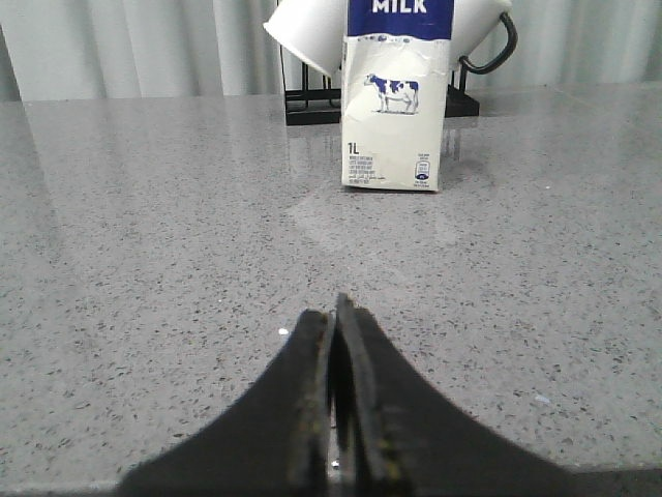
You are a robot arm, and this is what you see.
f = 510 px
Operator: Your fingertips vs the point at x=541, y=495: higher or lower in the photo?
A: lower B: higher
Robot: B
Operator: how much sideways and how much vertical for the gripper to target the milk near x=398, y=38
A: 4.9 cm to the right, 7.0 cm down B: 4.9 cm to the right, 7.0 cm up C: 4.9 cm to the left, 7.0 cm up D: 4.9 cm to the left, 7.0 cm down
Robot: B
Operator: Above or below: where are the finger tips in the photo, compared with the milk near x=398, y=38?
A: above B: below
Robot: B
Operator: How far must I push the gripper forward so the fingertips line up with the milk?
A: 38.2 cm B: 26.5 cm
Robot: B
